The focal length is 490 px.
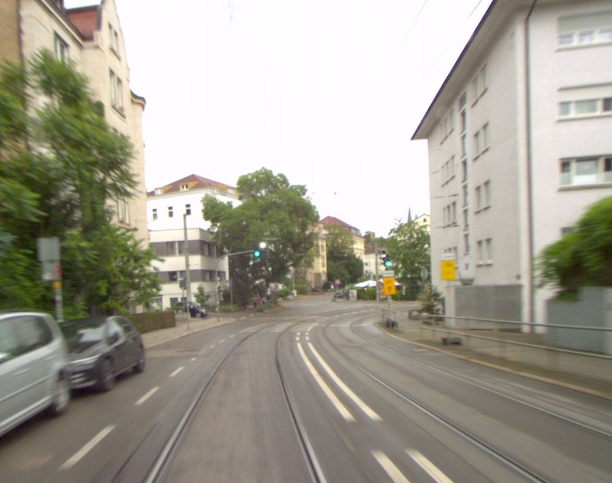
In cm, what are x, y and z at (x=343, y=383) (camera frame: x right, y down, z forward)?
(69, 292, 999)

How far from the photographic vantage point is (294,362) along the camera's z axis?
1365cm

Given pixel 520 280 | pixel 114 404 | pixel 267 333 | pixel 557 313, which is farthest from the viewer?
pixel 267 333

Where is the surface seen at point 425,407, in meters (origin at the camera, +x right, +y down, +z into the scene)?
(1.82, 2.64, 7.85)

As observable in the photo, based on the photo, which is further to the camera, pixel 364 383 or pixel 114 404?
pixel 364 383

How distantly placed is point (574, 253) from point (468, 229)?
1775cm

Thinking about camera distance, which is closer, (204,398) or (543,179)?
(204,398)

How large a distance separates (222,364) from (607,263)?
9.44m

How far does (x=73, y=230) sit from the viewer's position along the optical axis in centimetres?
1748

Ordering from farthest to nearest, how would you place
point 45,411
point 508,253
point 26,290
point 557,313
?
1. point 508,253
2. point 26,290
3. point 557,313
4. point 45,411

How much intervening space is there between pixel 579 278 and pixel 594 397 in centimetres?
579

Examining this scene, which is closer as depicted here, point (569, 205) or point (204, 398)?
point (204, 398)

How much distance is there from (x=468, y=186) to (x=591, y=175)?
632 centimetres

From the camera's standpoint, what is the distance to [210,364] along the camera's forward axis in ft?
41.4

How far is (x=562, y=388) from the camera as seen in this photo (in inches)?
362

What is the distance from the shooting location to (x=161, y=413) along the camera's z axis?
7185mm

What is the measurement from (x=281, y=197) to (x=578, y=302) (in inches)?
1709

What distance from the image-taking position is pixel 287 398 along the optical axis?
850 cm

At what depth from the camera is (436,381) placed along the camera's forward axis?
10.5 metres

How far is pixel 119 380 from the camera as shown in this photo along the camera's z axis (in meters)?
10.8

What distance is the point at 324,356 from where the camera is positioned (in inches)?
588

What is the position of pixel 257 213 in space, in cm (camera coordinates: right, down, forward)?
(-556, -281, 5342)

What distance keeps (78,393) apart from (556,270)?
481 inches
